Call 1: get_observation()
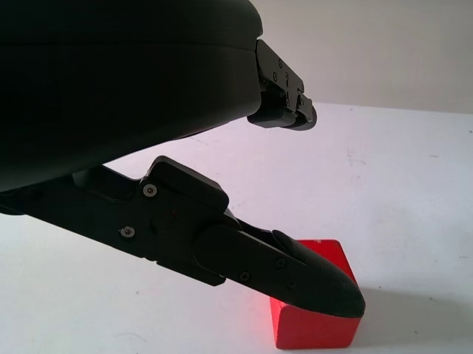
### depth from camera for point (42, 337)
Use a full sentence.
The z-distance from the camera to point (42, 337) is 18.1 centimeters.

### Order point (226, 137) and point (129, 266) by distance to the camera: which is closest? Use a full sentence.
Weighing point (226, 137) against point (129, 266) for camera distance, the nearer is point (129, 266).

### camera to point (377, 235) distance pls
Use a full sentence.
The camera sees point (377, 235) at a depth of 24.8 centimeters.

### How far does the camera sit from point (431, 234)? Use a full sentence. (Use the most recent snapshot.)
The distance between the camera and point (431, 234) comes out to 24.4 centimeters.

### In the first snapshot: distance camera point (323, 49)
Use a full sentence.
Point (323, 49) lies at roughly 41.7 centimeters from the camera.

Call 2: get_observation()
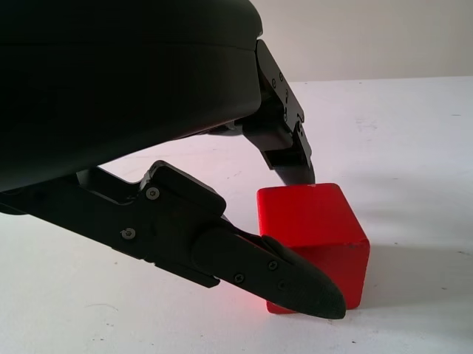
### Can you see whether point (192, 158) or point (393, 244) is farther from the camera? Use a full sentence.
Between point (192, 158) and point (393, 244), the one lying at greater depth is point (192, 158).

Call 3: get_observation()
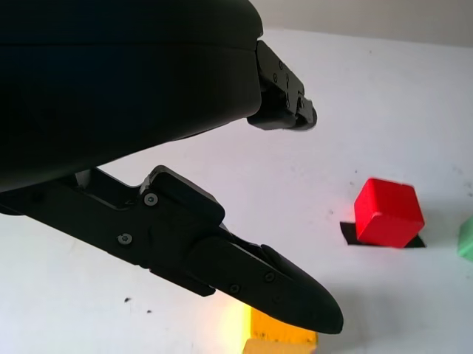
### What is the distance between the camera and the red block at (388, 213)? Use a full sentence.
The camera depth at the red block at (388, 213) is 25.7 centimeters.

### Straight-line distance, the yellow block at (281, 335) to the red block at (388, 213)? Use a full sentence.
Between the yellow block at (281, 335) and the red block at (388, 213), the distance is 14.7 centimeters.

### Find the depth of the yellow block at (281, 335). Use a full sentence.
The camera is separated from the yellow block at (281, 335) by 18.1 centimeters.

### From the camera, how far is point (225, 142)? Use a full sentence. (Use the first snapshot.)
Relative to the camera, point (225, 142) sits at a depth of 37.3 centimeters.

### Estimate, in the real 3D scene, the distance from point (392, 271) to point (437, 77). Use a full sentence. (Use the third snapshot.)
The vector from point (392, 271) to point (437, 77) has a length of 39.1 centimeters.

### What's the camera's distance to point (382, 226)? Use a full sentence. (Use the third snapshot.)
Along the camera's viewing axis, point (382, 226) is 26.6 centimeters out.

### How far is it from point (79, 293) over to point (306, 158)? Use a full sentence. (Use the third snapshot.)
The estimated distance from point (306, 158) to point (79, 293) is 27.4 centimeters.

